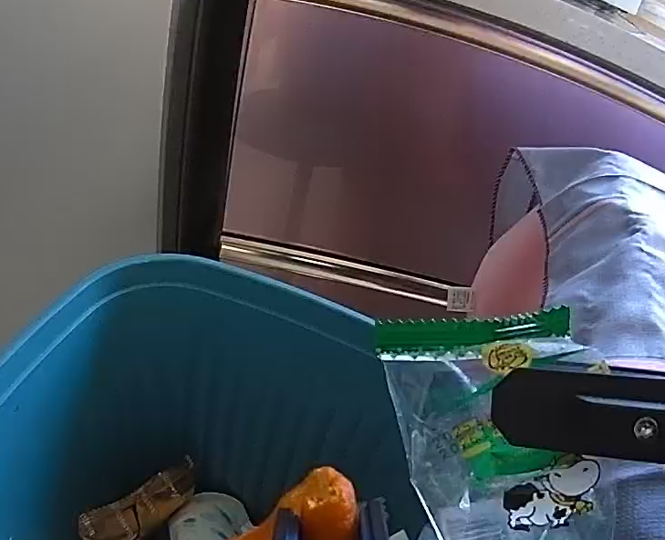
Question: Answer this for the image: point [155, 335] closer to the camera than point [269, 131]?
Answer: yes

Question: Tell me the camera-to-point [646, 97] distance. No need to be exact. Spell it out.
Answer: five hundred twenty-three millimetres

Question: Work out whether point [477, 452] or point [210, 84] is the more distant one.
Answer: point [210, 84]

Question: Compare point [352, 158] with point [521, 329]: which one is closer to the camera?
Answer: point [521, 329]

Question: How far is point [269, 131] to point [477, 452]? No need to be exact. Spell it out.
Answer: five hundred sixteen millimetres

